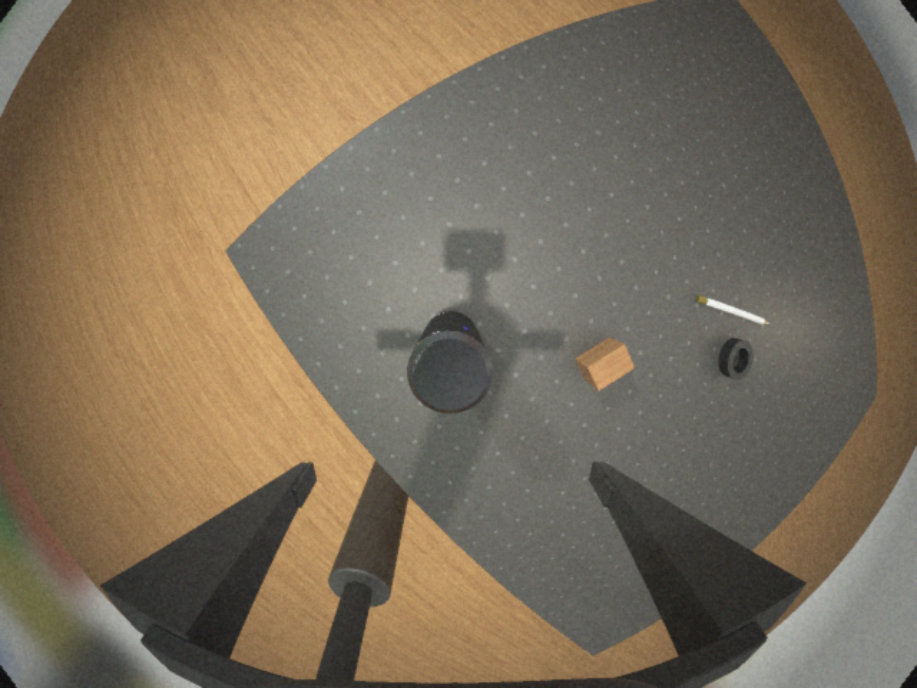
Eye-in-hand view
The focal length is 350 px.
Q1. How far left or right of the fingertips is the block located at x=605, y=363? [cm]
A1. 14.3 centimetres right, more or less.

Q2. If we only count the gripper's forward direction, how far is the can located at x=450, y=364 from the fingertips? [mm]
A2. About 106 millimetres along the axis.

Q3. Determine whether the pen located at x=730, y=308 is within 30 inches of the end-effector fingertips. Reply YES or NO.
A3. YES.

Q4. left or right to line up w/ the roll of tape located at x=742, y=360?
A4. Looks like right.

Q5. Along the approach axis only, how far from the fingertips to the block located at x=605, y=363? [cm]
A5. 20.0 centimetres forward.

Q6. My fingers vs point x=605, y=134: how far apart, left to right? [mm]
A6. Maybe 163 millimetres right.

